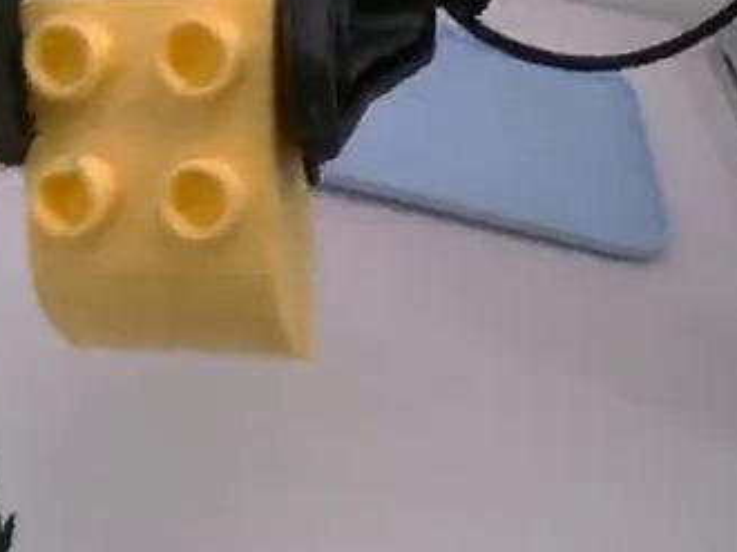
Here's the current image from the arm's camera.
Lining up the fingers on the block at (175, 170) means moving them 23 mm left and 30 mm up.
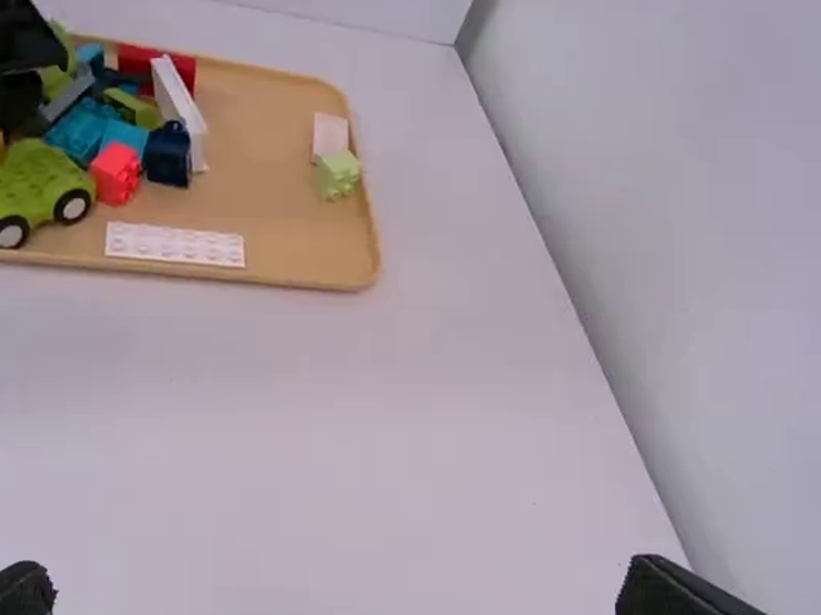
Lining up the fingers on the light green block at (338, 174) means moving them 1 mm left and 5 mm up.
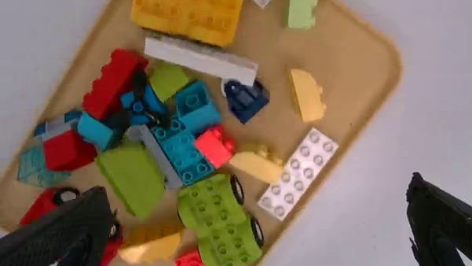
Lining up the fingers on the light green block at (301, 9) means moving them 38 mm right and 17 mm up.
